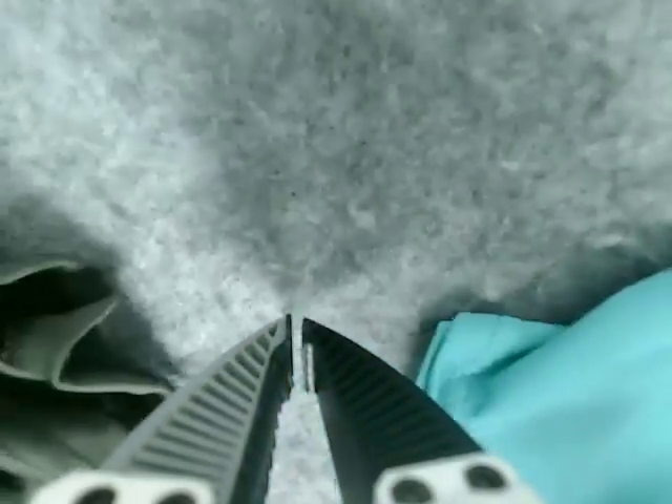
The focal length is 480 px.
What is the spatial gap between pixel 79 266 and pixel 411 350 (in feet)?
0.356

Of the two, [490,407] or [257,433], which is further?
[490,407]

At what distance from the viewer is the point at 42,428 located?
130 millimetres

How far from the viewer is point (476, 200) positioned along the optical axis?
0.135m

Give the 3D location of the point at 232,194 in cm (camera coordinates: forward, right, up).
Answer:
(13.1, -2.6, 1.5)

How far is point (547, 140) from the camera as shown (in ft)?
0.416

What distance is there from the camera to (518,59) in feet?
0.380

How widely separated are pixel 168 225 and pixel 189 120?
0.102 ft

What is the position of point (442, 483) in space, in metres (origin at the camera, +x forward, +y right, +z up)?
(0.073, 0.018, -0.036)

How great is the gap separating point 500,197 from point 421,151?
0.028 m

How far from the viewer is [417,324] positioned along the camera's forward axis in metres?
0.159

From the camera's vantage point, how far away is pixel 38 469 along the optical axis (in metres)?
0.125

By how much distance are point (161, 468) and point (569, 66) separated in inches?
4.90

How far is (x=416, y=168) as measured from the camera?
12.9 centimetres

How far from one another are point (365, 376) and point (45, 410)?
9.2cm

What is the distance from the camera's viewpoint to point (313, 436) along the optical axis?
0.165m

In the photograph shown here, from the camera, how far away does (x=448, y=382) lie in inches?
6.02

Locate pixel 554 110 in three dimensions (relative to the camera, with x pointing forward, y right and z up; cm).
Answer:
(12.3, 5.8, 3.6)

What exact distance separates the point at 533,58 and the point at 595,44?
0.015 m
